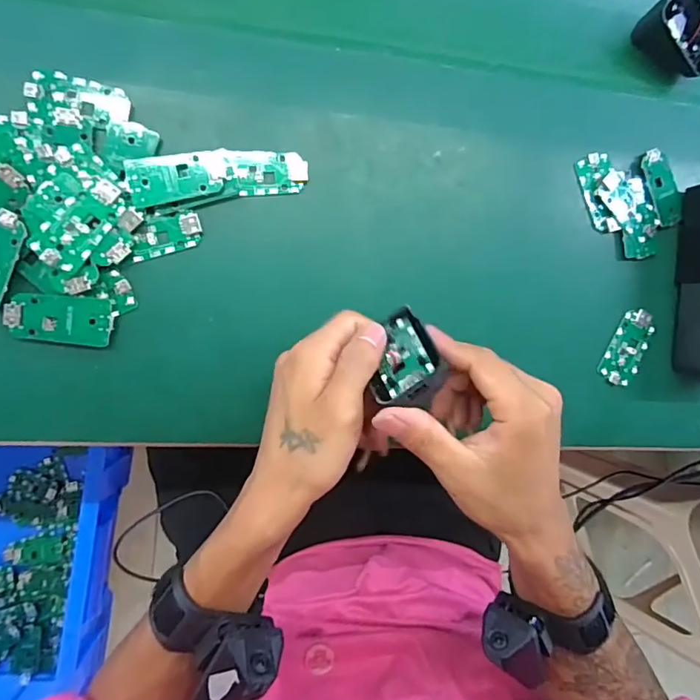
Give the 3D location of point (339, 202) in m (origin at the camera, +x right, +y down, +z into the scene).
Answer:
(-0.007, -0.112, 0.362)

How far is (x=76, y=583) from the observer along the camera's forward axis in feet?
1.91

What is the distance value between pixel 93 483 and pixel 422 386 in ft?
1.59

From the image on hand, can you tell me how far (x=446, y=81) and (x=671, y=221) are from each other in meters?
0.22

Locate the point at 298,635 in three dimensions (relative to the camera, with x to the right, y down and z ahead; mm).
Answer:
(-38, 220, 396)

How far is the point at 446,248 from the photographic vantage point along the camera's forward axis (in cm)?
37.2

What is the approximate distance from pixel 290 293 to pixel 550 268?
0.21 meters

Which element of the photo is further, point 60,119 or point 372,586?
point 372,586

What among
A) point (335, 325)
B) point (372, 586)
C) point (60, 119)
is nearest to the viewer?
point (335, 325)

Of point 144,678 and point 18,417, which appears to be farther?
point 18,417

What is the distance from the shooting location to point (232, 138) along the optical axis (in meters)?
0.35

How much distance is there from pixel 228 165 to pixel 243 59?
0.254 ft

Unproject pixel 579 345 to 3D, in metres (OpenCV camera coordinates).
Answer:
(0.190, -0.005, 0.386)

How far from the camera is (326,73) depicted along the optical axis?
349 millimetres

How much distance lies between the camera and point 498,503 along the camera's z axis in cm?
26.8

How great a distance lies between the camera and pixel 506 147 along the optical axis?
36.8cm

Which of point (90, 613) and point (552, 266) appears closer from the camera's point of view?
point (552, 266)

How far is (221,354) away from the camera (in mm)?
361

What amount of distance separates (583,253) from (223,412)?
12.16 inches

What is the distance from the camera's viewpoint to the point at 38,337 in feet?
1.11

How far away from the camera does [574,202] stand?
0.38 m

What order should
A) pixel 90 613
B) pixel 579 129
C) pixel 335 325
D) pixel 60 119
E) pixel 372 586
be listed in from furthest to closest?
pixel 90 613, pixel 372 586, pixel 579 129, pixel 60 119, pixel 335 325

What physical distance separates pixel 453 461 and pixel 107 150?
0.30 metres
